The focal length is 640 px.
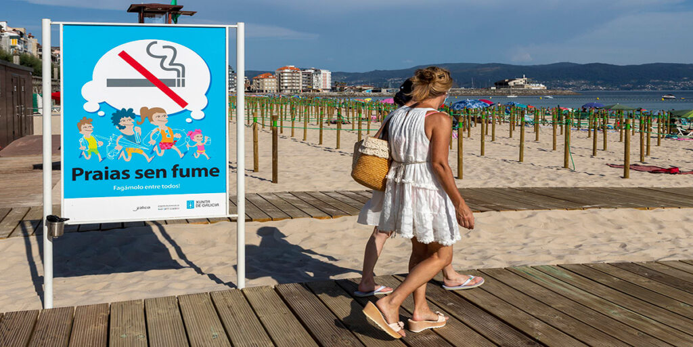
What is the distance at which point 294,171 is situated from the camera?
10688 millimetres

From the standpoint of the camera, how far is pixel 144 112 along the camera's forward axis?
3.32 m

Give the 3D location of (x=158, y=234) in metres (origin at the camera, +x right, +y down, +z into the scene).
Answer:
(-1.66, 0.54, 5.65)

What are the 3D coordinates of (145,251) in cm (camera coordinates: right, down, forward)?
(-166, 64, 529)

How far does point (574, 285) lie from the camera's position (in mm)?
3629

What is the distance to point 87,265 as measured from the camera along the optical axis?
4961mm

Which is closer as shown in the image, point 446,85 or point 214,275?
point 446,85

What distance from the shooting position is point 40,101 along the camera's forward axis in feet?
110

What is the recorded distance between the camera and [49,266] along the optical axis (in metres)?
3.32

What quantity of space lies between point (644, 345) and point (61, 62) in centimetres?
298

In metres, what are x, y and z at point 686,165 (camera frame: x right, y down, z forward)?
(7.43, -0.17, 13.95)

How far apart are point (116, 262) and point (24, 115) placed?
13.3 meters

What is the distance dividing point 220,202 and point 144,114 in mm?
630

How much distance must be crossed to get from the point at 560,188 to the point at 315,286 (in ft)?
18.3

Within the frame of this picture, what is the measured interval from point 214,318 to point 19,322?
2.86 ft

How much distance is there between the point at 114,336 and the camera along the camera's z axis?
2.77 m

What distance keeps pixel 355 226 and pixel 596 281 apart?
8.64 feet

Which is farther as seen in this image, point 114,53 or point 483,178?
point 483,178

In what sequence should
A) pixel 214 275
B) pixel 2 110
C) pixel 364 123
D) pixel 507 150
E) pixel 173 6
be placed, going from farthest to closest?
pixel 364 123 → pixel 173 6 → pixel 507 150 → pixel 2 110 → pixel 214 275

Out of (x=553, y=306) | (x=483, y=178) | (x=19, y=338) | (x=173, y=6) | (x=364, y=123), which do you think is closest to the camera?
(x=19, y=338)

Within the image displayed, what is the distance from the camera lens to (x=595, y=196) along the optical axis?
753 cm

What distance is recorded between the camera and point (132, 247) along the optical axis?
17.6ft

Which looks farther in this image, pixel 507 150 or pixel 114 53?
pixel 507 150
